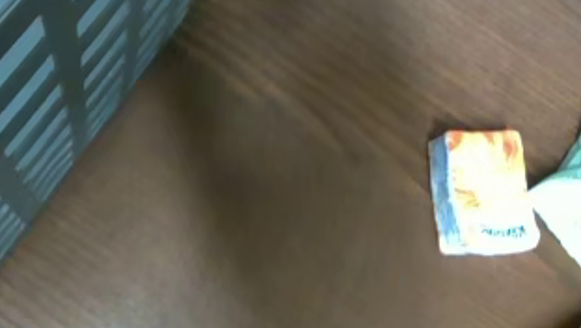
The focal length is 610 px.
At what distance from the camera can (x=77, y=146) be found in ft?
0.939

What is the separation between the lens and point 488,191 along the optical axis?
0.366m

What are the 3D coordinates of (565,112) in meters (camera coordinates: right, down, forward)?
(0.193, -0.036, 0.425)

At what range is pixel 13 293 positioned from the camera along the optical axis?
1.047 feet

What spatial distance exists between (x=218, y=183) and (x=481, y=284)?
0.174m

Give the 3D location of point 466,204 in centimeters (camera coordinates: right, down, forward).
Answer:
(10.5, 2.4, 36.3)

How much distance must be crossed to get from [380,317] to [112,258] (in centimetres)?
15.8

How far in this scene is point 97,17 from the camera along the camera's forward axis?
0.176m

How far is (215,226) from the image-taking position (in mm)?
351

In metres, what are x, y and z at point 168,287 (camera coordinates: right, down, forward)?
(-0.068, 0.068, 0.337)

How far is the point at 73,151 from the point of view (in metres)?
0.287

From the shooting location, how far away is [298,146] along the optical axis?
0.375m

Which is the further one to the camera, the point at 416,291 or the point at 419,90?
the point at 419,90

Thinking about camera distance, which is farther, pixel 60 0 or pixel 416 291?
pixel 416 291

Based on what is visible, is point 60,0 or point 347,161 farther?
point 347,161

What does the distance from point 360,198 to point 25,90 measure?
0.822 feet

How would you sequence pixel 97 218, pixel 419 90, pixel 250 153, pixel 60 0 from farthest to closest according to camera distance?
1. pixel 419 90
2. pixel 250 153
3. pixel 97 218
4. pixel 60 0

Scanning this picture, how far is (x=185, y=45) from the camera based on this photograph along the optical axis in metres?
0.375

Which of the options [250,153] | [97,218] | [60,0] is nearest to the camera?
[60,0]

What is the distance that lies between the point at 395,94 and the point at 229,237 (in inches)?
5.70

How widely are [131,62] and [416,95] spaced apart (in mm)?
201

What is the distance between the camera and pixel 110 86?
0.891ft

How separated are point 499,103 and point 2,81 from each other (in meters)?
0.347
